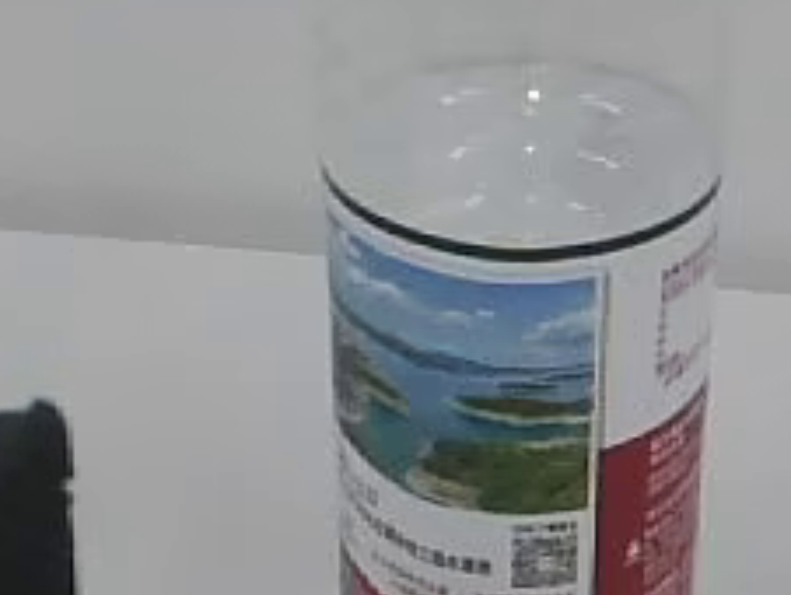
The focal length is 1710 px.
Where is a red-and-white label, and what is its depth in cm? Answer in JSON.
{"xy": [516, 400], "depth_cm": 25.3}
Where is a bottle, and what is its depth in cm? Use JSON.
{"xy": [526, 8], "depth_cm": 23.8}
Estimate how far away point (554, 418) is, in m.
0.26
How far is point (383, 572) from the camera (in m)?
0.28
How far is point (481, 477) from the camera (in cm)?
26.0
